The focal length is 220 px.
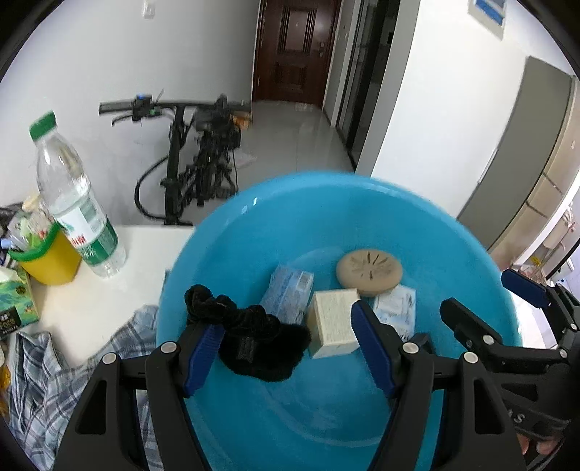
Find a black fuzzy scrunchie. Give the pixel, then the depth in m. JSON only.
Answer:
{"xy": [254, 337], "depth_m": 0.109}

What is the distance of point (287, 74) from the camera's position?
2864 millimetres

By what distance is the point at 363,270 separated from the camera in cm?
25.1

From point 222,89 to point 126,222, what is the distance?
1714 millimetres

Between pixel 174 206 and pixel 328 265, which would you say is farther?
pixel 174 206

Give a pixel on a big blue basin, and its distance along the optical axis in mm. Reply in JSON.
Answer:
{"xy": [326, 203], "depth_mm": 249}

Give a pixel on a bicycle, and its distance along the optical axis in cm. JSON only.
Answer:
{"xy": [196, 163], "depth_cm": 89.4}

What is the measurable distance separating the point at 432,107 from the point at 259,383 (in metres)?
1.491

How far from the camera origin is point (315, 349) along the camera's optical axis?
0.185 meters

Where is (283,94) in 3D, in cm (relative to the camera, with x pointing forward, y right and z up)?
(314.4, -10.3, 253.3)

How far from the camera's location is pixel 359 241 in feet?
0.914

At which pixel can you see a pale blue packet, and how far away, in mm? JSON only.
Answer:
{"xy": [288, 295], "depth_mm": 220}

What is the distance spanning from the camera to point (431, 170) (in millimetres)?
1273

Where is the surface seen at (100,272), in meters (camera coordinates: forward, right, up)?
(0.211, -0.248, -0.036)

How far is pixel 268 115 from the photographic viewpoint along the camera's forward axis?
107.75 inches

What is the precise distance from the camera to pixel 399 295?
0.775 ft

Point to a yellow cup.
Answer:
(47,257)

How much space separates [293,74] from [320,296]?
12.719 ft

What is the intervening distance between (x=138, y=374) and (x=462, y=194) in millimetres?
2010

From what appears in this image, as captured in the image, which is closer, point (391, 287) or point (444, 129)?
point (391, 287)

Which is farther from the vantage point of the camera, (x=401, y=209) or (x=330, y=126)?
(x=330, y=126)

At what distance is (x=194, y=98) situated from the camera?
1.226m

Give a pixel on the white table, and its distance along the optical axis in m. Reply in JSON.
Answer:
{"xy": [109, 290], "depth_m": 0.217}
